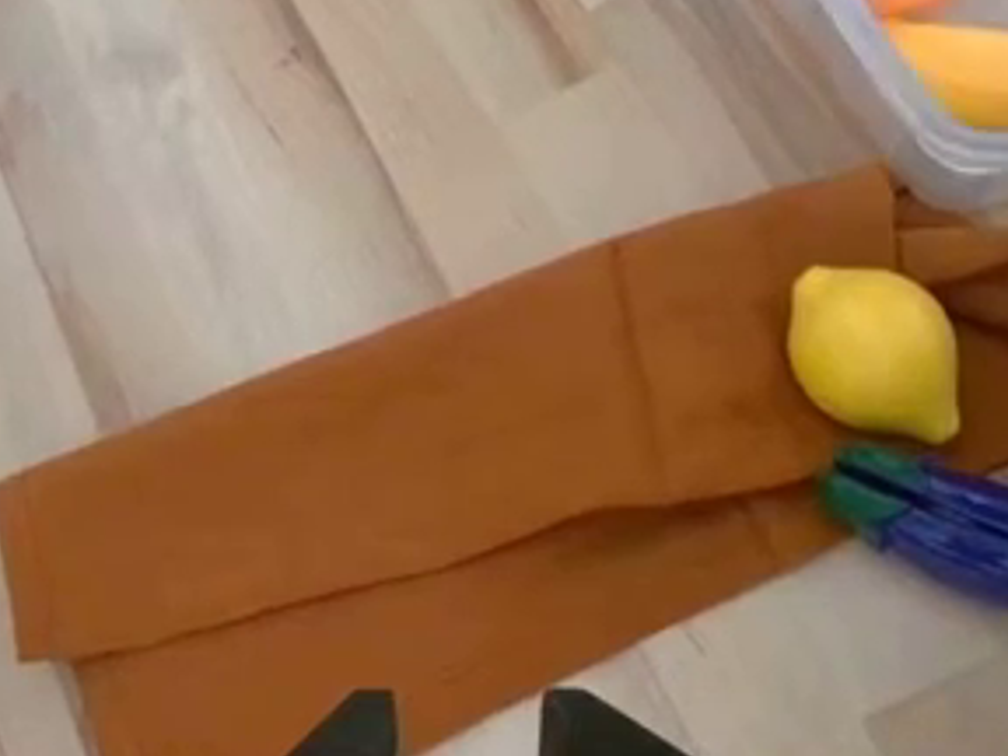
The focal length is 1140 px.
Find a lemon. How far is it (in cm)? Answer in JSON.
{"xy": [873, 351], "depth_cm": 32.8}
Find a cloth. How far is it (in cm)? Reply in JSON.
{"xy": [421, 498], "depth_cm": 37.9}
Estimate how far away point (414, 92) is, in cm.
43.1
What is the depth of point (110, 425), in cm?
42.3
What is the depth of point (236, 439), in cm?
39.7
